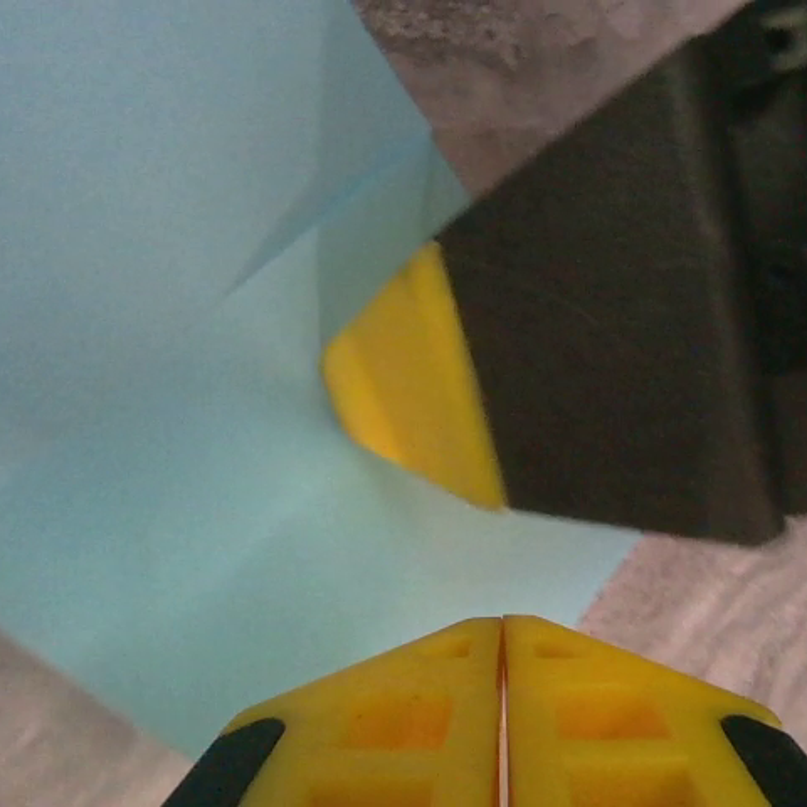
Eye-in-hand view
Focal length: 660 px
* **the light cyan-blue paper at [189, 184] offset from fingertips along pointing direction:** 1.4 inches.
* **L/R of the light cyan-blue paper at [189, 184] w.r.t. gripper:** Left.
